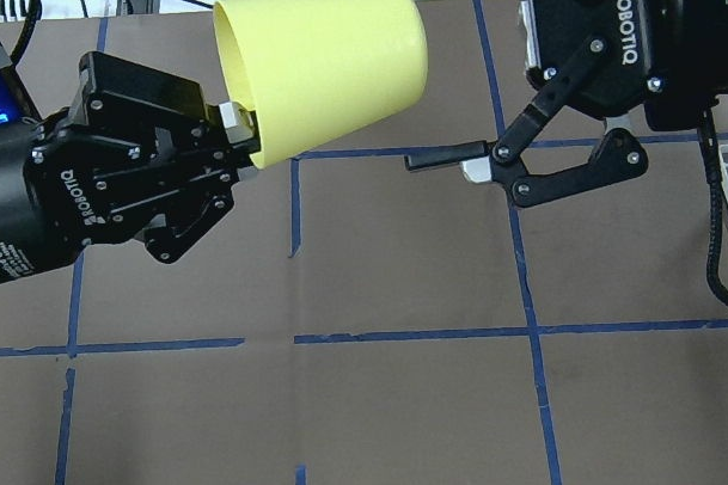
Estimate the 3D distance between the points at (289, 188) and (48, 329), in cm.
31.5
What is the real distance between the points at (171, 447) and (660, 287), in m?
0.539
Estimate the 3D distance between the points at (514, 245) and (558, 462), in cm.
24.7
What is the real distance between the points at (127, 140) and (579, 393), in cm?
60.2
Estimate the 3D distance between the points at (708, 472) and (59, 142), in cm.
69.5
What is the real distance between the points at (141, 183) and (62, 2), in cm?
94.5
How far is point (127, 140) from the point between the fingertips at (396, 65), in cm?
13.2
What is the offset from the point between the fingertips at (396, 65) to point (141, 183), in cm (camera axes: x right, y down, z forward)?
-12.3, 5.3, 1.5
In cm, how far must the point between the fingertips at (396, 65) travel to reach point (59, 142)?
16.2
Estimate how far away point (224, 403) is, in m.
0.861
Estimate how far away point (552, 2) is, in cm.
37.1
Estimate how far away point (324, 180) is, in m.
0.964
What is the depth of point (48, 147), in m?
0.383
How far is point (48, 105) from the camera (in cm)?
38.5
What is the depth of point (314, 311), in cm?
90.0
